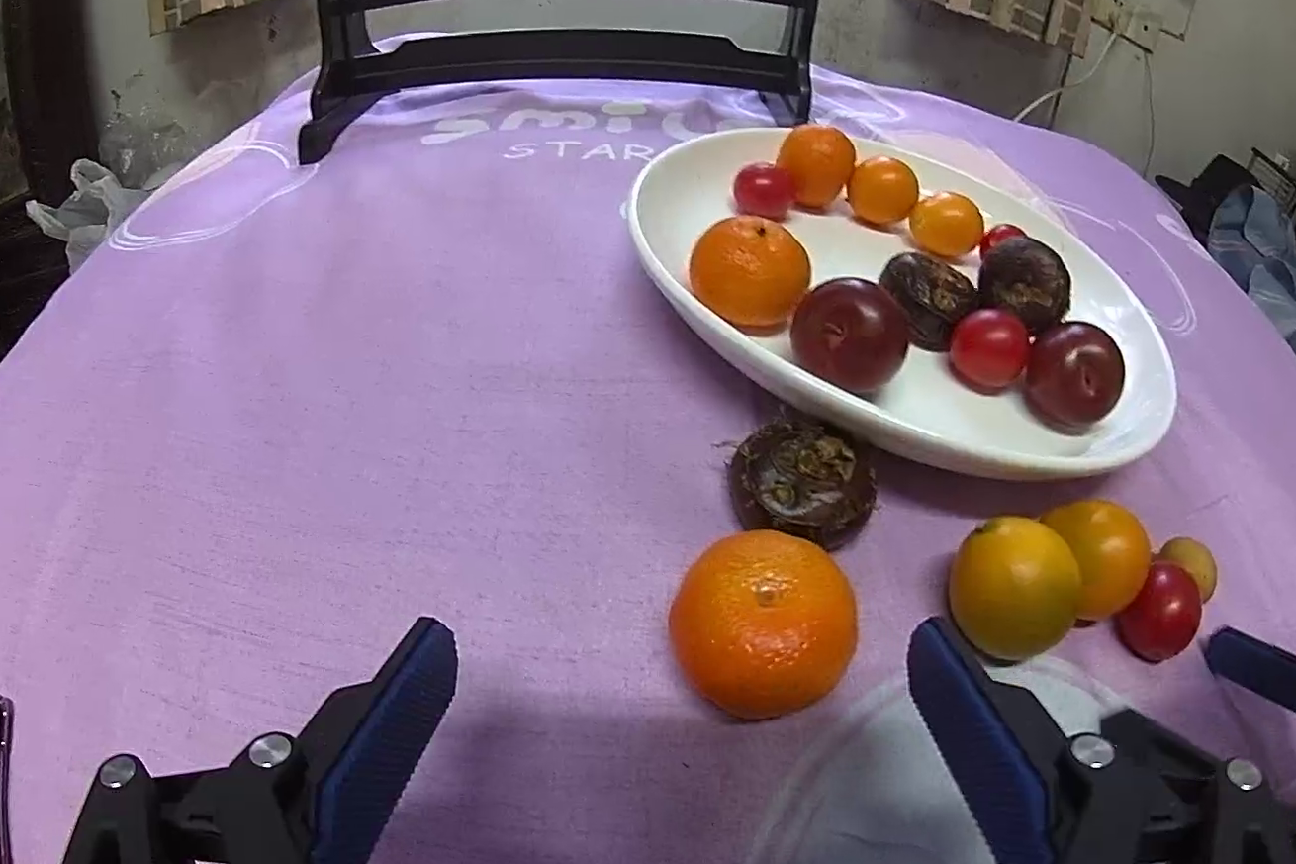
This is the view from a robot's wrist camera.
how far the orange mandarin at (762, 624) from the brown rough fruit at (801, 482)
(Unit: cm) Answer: 5.2 cm
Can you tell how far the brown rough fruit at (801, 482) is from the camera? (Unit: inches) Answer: 6.4 in
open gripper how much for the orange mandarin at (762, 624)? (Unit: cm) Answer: 4.3 cm
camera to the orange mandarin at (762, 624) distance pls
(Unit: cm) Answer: 12.3 cm
